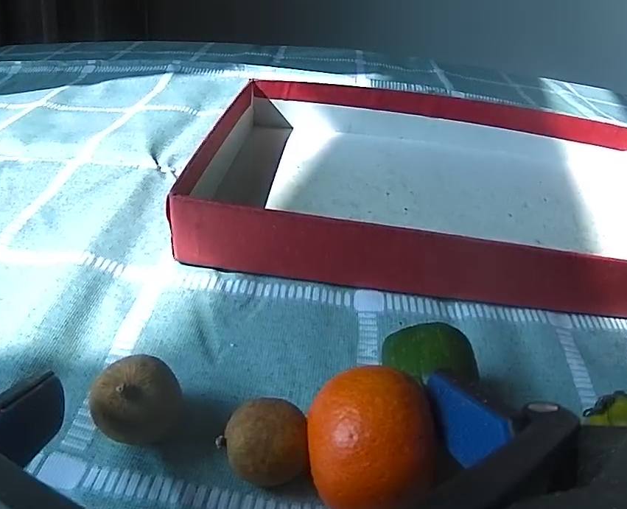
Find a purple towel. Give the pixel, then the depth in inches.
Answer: No purple towel in view.
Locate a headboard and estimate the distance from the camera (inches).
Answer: Not in this picture.
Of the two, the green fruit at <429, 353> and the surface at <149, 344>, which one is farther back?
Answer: surface at <149, 344>
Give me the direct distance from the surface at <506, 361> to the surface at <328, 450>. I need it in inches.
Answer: 4.1
